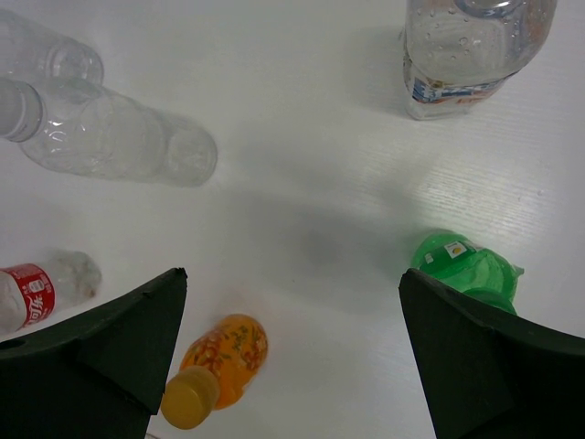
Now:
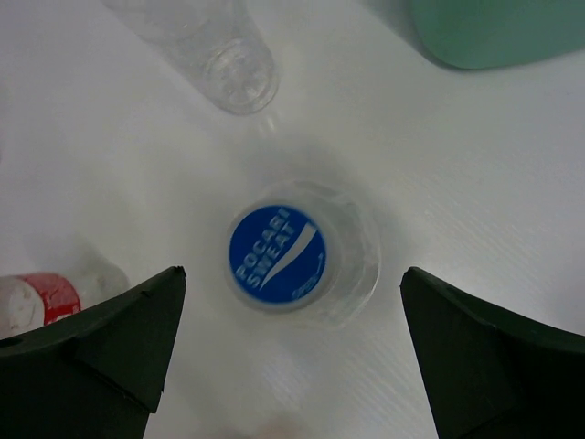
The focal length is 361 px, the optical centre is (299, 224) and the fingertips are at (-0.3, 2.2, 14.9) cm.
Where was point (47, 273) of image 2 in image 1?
[23, 265]
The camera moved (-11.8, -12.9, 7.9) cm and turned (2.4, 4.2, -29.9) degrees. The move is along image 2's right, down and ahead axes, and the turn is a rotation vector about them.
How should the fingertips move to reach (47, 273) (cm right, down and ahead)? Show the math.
Match in image 1: (23, 265)
Lens distortion: small
With the camera's turn undone = (23, 265) rotated by (-2.4, -4.2, 29.9) degrees = (-6, 124)
Parallax in y = 124 - 273 = -149 px
Pixels from centre = 124 - 224 = -100 px
Depth = (focal length * move down - pixels from centre * move ahead) / parallax = (361 * (-12.9) - (-100) * 7.9) / (-149) = (-4656.9 - (-790)) / (-149) = -3866.9 / (-149) = 26.0 cm
Right of the camera ~ -18.4 cm
Down from the camera ~ 3.6 cm
Offset = (right, down, depth) - fingertips = (-18.4, 3.6, 26.0) - (-0.3, 2.2, 14.9) = (-18.1, 1.4, 11.1) cm
Between the fingers? no
